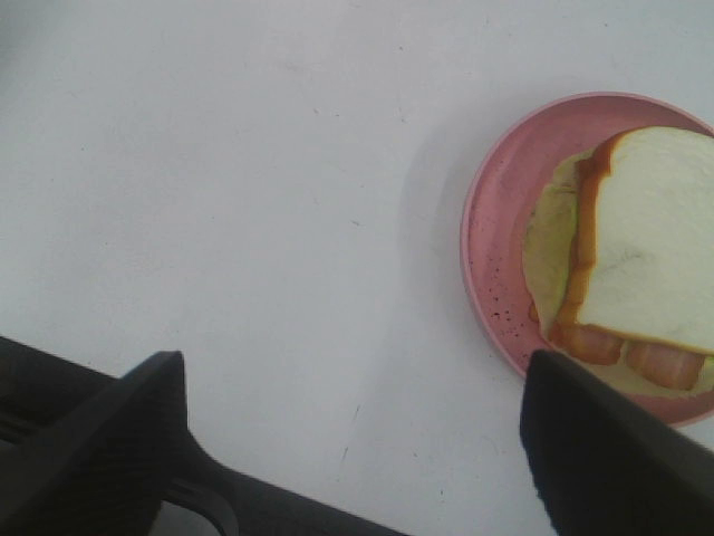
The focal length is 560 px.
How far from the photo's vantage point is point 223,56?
380mm

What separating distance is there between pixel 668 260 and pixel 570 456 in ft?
0.848

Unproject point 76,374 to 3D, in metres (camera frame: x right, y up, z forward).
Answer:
(-0.165, -0.074, 0.330)

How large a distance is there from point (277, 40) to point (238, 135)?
74 mm

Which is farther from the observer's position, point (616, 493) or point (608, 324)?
point (608, 324)

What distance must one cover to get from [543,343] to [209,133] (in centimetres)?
25.3

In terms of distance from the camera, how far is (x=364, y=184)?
0.368 m

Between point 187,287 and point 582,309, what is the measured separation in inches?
9.12

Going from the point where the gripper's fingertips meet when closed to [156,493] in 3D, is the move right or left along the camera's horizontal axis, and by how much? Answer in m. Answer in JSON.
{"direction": "left", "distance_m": 0.037}

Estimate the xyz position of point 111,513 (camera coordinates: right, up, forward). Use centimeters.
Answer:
(-3.7, -4.0, 8.5)

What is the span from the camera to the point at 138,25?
1.244ft

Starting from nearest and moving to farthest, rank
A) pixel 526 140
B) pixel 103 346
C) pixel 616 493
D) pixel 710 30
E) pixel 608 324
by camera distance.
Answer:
pixel 616 493
pixel 608 324
pixel 103 346
pixel 526 140
pixel 710 30

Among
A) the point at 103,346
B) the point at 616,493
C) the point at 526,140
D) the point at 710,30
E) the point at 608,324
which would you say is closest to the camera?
the point at 616,493

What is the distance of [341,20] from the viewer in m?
0.393

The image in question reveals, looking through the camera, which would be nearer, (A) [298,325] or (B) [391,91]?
(A) [298,325]

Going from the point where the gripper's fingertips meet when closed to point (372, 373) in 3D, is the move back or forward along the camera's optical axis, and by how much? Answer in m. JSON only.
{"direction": "forward", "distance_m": 0.222}

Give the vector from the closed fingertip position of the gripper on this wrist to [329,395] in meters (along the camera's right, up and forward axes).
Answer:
(-0.017, -0.058, 0.217)

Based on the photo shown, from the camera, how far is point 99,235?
0.348 metres

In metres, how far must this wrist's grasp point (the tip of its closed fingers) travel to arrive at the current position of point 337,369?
0.226

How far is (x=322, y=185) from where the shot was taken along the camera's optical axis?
0.366 m

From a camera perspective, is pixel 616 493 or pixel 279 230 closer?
pixel 616 493

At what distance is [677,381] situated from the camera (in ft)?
1.090

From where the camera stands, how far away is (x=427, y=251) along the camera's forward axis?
36.2cm

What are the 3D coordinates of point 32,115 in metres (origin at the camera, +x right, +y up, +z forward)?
(-0.207, 0.085, 0.360)

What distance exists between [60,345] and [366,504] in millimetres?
202

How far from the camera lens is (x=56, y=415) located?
1.066 ft

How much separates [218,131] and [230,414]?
0.180 m
